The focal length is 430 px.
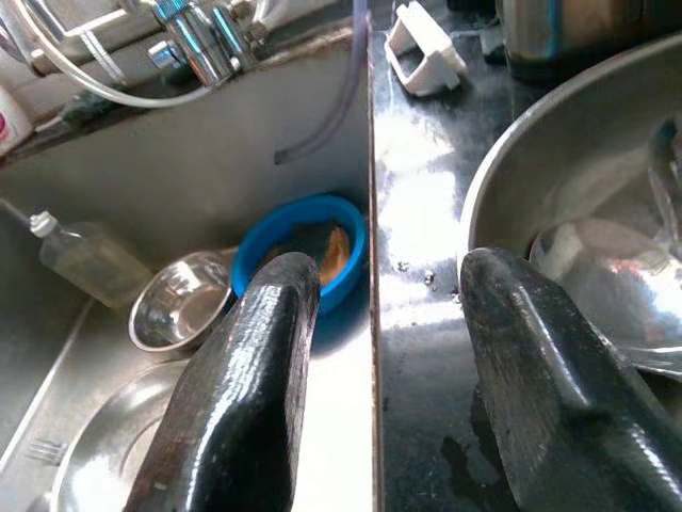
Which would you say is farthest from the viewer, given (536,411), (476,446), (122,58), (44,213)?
(44,213)

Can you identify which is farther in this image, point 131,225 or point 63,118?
point 131,225

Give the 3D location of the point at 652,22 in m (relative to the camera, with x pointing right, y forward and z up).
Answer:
(0.140, 0.188, 0.104)

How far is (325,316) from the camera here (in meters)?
0.453

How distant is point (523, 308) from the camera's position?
0.069 metres

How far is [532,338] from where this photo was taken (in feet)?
0.213

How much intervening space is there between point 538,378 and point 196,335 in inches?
18.22

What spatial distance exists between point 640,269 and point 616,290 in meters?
0.011

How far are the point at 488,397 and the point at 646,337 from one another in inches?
2.73

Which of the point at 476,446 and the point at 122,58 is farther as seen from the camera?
the point at 122,58

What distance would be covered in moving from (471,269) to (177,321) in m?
0.494

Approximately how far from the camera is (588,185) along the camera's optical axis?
15.3 centimetres

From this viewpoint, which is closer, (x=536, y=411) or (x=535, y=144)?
(x=536, y=411)

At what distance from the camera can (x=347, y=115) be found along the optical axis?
1.410 ft

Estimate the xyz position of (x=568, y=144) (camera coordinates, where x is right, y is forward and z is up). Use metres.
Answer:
(0.083, 0.153, 0.040)

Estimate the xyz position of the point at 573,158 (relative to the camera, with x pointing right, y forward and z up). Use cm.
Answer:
(8.5, 15.3, 3.5)

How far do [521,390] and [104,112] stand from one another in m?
0.510

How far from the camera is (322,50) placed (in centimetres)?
38.2

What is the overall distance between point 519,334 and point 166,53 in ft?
0.851

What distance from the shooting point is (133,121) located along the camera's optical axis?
0.448 meters

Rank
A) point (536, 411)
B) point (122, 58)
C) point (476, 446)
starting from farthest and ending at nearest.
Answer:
point (122, 58)
point (476, 446)
point (536, 411)

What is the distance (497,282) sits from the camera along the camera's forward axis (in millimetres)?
79

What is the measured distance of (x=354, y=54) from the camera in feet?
1.252
